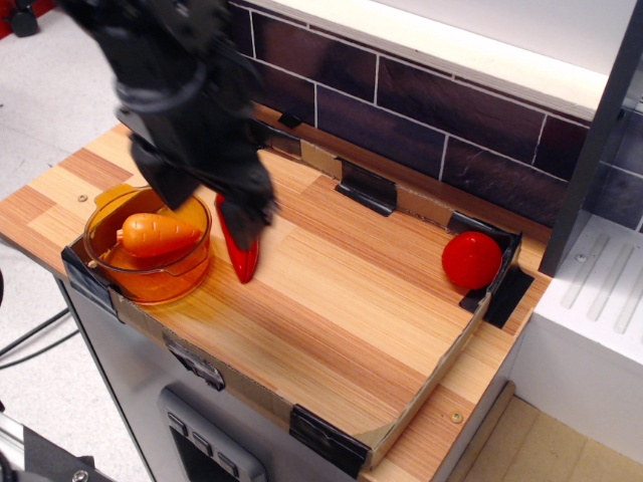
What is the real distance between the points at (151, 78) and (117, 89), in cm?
2.2
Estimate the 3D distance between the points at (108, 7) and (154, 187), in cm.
12.5
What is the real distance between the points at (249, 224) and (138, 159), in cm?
7.1
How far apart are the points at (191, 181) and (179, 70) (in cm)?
11.7
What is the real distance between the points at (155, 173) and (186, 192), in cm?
3.4
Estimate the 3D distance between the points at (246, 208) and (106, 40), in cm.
9.9
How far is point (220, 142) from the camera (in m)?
0.300
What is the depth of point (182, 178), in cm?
35.3
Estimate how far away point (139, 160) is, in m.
0.324
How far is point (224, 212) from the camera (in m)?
0.305
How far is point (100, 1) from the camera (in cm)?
24.7
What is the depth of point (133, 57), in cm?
24.3
